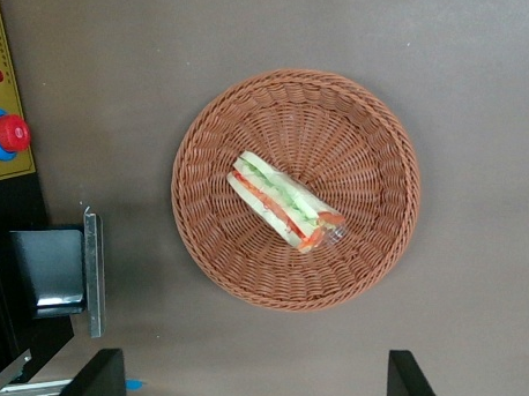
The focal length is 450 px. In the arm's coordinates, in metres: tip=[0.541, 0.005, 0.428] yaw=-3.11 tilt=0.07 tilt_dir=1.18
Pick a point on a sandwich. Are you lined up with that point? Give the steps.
Sandwich: at (283, 201)
Spot straight below the gripper: (289, 190)
Gap right in the picture ≈ -0.005 m
Gap up in the picture ≈ -0.012 m
Picture right, in the arm's axes = (cos(yaw), sin(yaw)) = (cos(-3.11), sin(-3.11)) = (-1.000, -0.032)
Picture up, in the arm's axes = (-sin(yaw), cos(yaw)) = (0.032, -1.000)
Move = gap right * picture right + gap up * picture up = -0.005 * (-1.000, -0.032) + (-0.012) * (0.032, -1.000) = (0.005, 0.012) m
Goal = tip + move = (0.541, 0.005) + (0.005, 0.012) = (0.546, 0.017) m
Length of the move = sqrt(0.005^2 + 0.012^2) = 0.013 m
Lined up (within 0.02 m)? 0.013 < 0.02, so yes
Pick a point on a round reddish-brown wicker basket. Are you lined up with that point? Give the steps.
Round reddish-brown wicker basket: at (360, 127)
Spot straight below the gripper: (289, 190)
Gap right in the picture ≈ 0.087 m
Gap up in the picture ≈ 0.064 m
Picture right, in the arm's axes = (cos(yaw), sin(yaw)) = (cos(-3.11), sin(-3.11)) = (-1.000, -0.032)
Picture up, in the arm's axes = (-sin(yaw), cos(yaw)) = (0.032, -1.000)
Move = gap right * picture right + gap up * picture up = 0.087 * (-1.000, -0.032) + 0.064 * (0.032, -1.000) = (-0.085, -0.067) m
Goal = tip + move = (0.541, 0.005) + (-0.085, -0.067) = (0.456, -0.062) m
Length of the move = sqrt((-0.085)^2 + (-0.067)^2) = 0.108 m
Lined up (within 0.02 m)? 0.108 >= 0.02, so no
